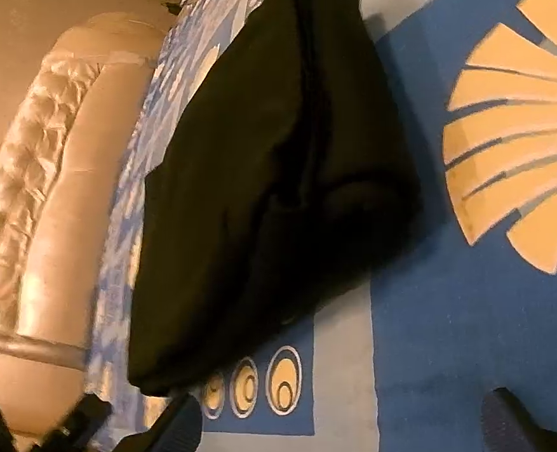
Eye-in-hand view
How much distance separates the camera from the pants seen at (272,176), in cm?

Approximately 14.0 cm.

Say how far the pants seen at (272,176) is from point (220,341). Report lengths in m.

Approximately 0.113 m.

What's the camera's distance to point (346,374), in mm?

Approximately 152 mm.

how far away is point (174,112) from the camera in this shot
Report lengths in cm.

Approximately 78.4 cm.

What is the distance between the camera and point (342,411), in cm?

Approximately 14.7 cm.

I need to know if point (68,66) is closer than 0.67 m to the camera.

No.

